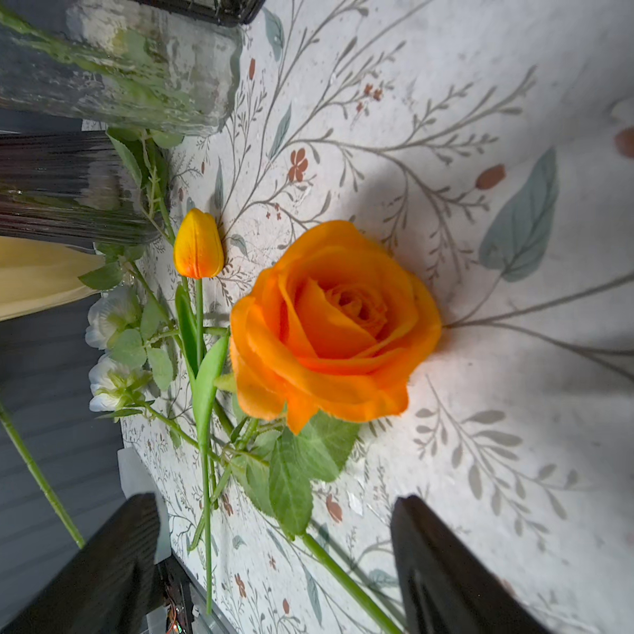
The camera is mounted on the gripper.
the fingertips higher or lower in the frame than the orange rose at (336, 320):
lower
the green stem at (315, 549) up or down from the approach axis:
down
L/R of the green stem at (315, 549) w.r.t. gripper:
right
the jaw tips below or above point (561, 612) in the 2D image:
above
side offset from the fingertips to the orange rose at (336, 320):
1.8 cm to the right
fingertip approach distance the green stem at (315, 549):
5.7 cm
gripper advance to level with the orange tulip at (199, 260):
16.9 cm
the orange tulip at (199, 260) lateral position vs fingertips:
5.6 cm to the left
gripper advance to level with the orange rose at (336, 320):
3.7 cm
